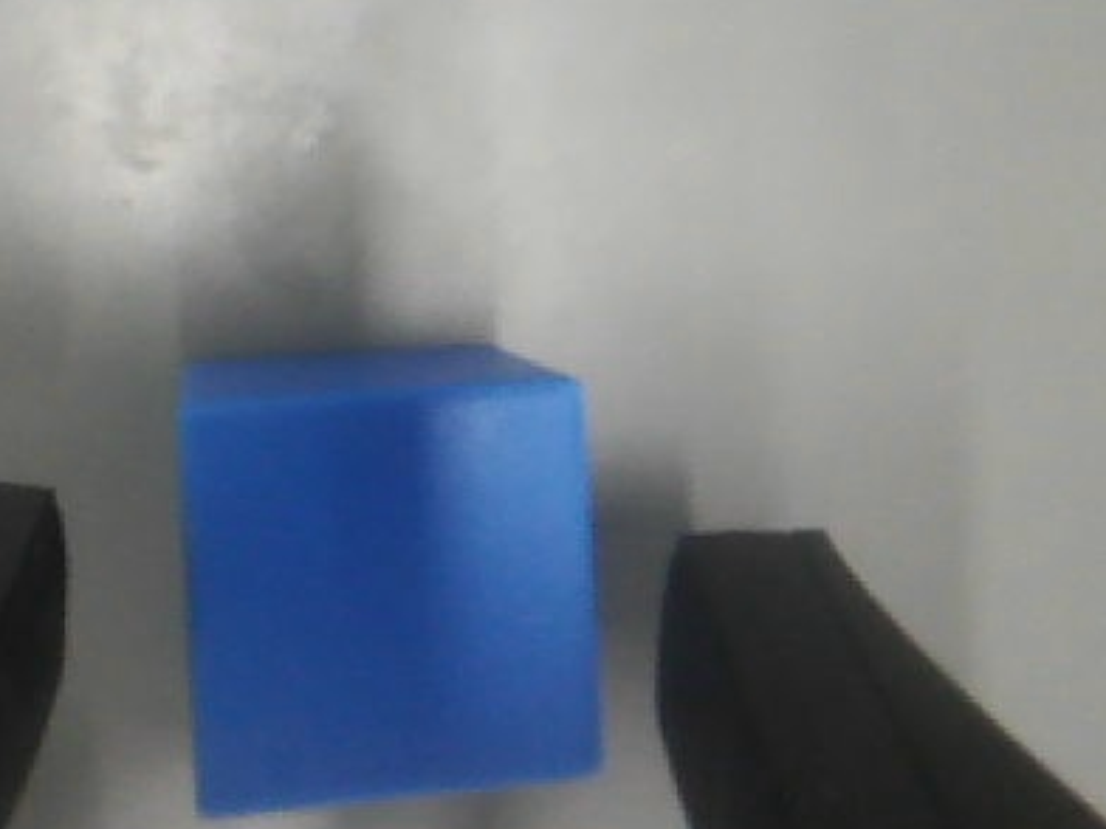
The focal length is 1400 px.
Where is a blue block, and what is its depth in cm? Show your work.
Pixel: (385, 503)
Endpoints: (189, 589), (592, 565)
Apparent size = √((592 − 189)² + (589 − 565)²) = 404 px
Physical size ≈ 3.4 cm
Depth = focal length × physical size ÷ apparent size = 1400 × 3.4 ÷ 404 = 11.8 cm
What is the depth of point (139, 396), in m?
0.150
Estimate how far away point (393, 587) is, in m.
0.117
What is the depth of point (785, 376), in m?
0.163
